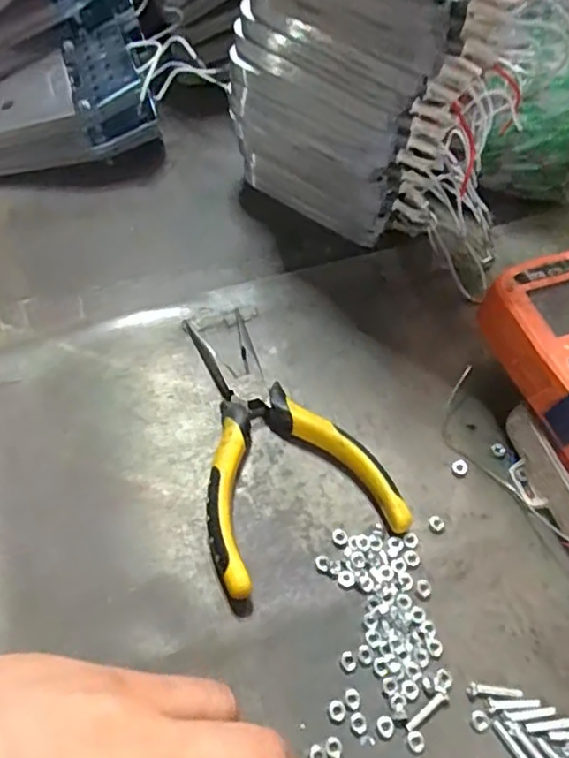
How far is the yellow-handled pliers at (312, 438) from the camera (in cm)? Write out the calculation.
Opposite edges: (184, 322), (408, 530)
Actual size across the view ≈ 15.3 cm
Size in the image = √((408 − 184)² + (530 − 322)²) = 306 px
Focal length ≈ 610 px
Distance from the camera = focal length × actual size ÷ size in the image = 610 × 15.3 ÷ 306 = 30.5 cm
